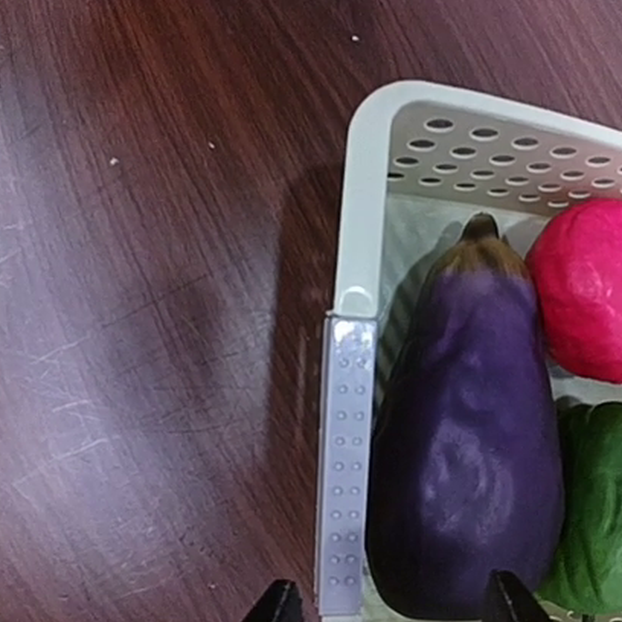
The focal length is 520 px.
To drag the basket at (x=439, y=154) toward the middle of the image, which side of it do you hold, right or left?
1. left
2. right
1
With columns numbered from the right edge, is the column shift that would bring the basket at (x=439, y=154) to the centre negative or positive?
1. negative
2. positive
2
